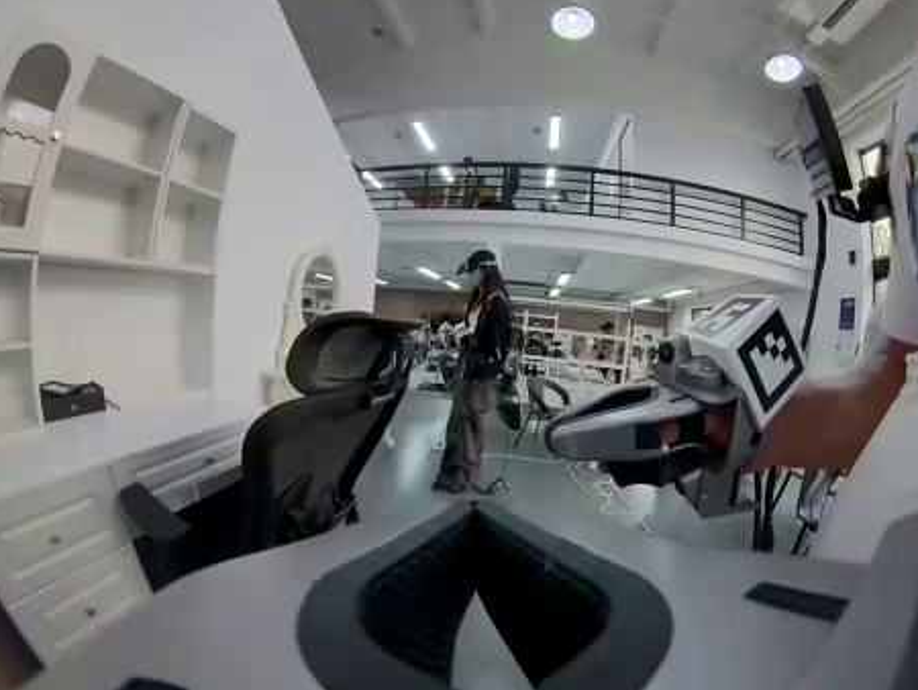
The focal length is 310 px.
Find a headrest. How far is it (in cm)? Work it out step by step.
Pixel: (345, 350)
Edge pixels: (285, 361), (414, 335)
Span in pixels = √((414 − 285)² + (361 − 335)²) = 132 px
Actual span ≈ 23.6 cm
Depth = focal length × actual span / span in pixels = 310 × 23.6 / 132 = 55.4 cm
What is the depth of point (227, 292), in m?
1.291
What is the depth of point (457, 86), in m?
4.310
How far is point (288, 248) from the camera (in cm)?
169.5
